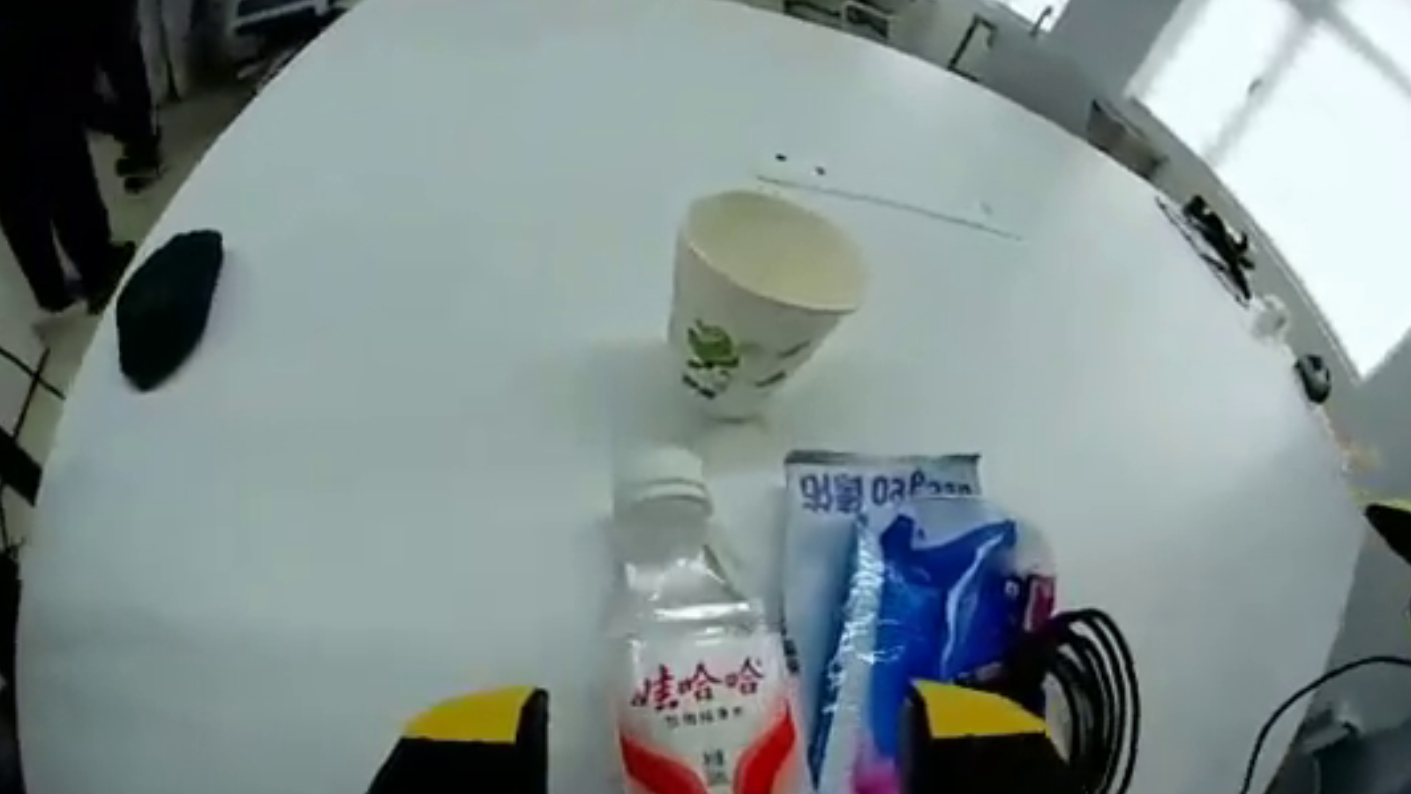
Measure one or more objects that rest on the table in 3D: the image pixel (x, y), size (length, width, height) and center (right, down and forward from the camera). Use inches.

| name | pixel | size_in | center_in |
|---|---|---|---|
| white paper cup | [761, 279] | [2.7, 2.4, 3.1] | [0.7, -1.2, 9.1] |

